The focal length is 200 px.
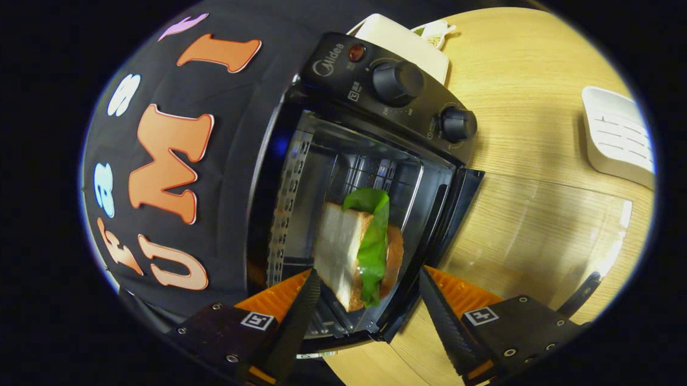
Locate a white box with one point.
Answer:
(398, 39)

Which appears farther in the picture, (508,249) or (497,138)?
(497,138)

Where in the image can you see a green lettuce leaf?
(374, 241)

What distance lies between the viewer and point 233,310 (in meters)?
0.070

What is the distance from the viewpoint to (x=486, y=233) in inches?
5.97

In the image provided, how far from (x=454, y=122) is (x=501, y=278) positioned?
6.55 inches

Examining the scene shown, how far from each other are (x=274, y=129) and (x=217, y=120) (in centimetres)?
50.4

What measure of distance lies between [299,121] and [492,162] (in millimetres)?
184

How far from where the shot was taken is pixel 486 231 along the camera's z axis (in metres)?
0.151

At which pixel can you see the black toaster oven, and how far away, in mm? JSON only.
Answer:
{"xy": [335, 69], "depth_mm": 81}

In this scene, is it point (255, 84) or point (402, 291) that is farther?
point (255, 84)

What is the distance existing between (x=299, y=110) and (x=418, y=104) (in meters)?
0.072

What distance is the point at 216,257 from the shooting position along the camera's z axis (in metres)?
0.534

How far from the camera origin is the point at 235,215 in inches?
20.64

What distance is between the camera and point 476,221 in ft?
0.538

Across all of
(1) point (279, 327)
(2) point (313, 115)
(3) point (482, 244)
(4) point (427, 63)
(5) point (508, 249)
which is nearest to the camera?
(1) point (279, 327)

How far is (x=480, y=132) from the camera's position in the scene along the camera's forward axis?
17.1 cm

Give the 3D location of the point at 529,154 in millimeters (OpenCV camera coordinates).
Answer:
(171, -42, 119)

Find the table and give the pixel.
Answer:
[528, 87]

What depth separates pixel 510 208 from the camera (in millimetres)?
134

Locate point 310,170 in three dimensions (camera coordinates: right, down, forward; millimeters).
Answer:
(-54, -41, 315)
